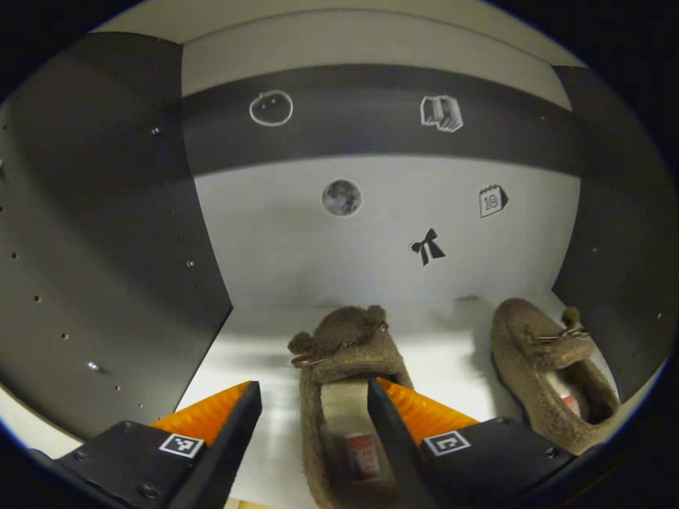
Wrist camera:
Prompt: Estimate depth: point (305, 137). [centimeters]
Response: 21.8 centimeters.

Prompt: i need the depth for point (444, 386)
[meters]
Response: 0.188 meters.

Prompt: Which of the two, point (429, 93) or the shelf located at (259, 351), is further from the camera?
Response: The shelf located at (259, 351).

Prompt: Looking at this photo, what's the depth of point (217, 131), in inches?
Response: 8.3 inches.

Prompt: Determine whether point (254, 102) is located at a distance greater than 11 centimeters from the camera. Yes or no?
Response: Yes.

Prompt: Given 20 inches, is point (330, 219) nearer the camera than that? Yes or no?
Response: Yes.

